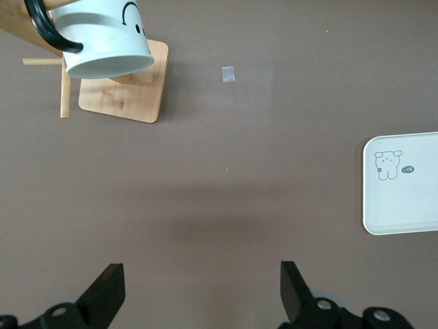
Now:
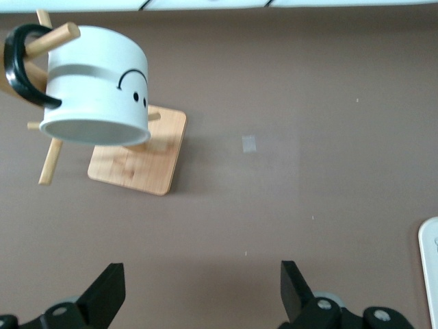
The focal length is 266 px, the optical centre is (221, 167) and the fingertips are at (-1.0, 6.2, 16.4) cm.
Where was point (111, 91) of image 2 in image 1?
[119, 28]
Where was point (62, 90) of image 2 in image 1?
[80, 33]
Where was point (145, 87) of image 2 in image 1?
[140, 19]
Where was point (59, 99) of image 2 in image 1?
[80, 43]
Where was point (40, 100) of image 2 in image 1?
[65, 46]
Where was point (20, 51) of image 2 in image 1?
[41, 4]
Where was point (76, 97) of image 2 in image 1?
[94, 39]
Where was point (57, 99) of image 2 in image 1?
[79, 44]
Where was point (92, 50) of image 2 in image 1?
out of view
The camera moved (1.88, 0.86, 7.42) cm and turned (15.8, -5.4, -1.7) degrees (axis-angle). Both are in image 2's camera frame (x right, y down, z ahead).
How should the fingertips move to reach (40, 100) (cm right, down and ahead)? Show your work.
Same point in image 1: (65, 46)
Lens distortion: small
Corrected for the turn = (65, 46) rotated by (-15.8, 5.4, 1.7) degrees = (110, 126)
Parallax in x = 110 - 40 = 70 px
Pixels from centre = 110 - 221 = -111 px
Depth = (focal length × move right - pixels from centre × move ahead) / parallax = (266 × 1.88 - (-111) × 7.42) / 70 = (500.08 - (-823.62)) / 70 = 1323.7 / 70 = 18.9 cm
Right of the camera = (x - centre x) × depth / focal length = (40 - 221) × 18.9 / 266 = -12.9 cm
Down from the camera = (y - centre y) × depth / focal length = (100 - 167) × 18.9 / 266 = -4.8 cm
From the fingertips = (right, down, depth) - fingertips = (-12.9, -4.8, 18.9) - (-1.0, 6.2, 16.4) = (-11.9, -11.0, 2.5) cm
Between the fingers? no
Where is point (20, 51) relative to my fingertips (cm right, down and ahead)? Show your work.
Same point in image 1: (41, 4)
Lens distortion: small
Corrected for the turn = (41, 4) rotated by (-15.8, 5.4, 1.7) degrees = (96, 94)
Parallax in x = 96 - 20 = 76 px
Pixels from centre = 96 - 221 = -125 px
Depth = (focal length × move right - pixels from centre × move ahead) / parallax = (266 × 1.88 - (-125) × 7.42) / 76 = (500.08 - (-927.5)) / 76 = 1427.58 / 76 = 18.8 cm
Right of the camera ≈ -14.4 cm
Down from the camera ≈ -8.3 cm
From the fingertips = (right, down, depth) - fingertips = (-14.4, -8.3, 18.8) - (-1.0, 6.2, 16.4) = (-13.4, -14.5, 2.4) cm
Between the fingers? no
